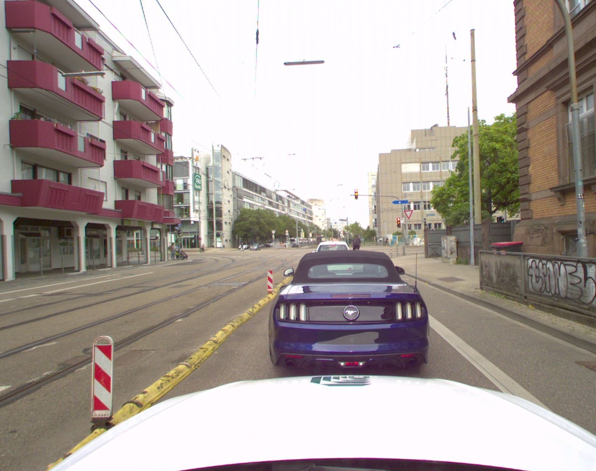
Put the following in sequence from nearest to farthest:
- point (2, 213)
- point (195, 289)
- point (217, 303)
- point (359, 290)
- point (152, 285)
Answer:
1. point (359, 290)
2. point (217, 303)
3. point (195, 289)
4. point (152, 285)
5. point (2, 213)

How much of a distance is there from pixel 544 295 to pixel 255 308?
5.82 metres

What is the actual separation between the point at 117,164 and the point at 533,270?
26803mm

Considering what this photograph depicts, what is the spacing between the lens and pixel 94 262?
30.4 metres

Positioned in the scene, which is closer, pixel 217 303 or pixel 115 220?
pixel 217 303

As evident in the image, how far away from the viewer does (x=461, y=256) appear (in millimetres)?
16898

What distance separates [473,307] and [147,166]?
84.4 ft

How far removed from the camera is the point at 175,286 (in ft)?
45.0

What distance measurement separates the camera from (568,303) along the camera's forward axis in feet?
18.5

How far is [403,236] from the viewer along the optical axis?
236 feet

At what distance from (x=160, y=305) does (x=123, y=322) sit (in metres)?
1.81

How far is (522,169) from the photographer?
11.5m

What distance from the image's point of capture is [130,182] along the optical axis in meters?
28.3

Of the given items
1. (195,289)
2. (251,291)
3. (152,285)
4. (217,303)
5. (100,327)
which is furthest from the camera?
(152,285)

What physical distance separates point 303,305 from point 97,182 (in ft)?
74.9

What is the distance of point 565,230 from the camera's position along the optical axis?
916 cm

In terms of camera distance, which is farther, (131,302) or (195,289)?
(195,289)

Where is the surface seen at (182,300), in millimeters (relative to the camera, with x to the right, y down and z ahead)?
(-3051, 1731, 10087)

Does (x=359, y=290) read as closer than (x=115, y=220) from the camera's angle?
Yes

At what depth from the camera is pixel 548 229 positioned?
9988mm

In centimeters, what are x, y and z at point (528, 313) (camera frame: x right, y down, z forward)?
(424, 141, 615)

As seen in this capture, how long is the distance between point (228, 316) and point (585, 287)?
6424mm

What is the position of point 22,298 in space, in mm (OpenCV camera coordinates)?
(-8575, 1969, 12349)
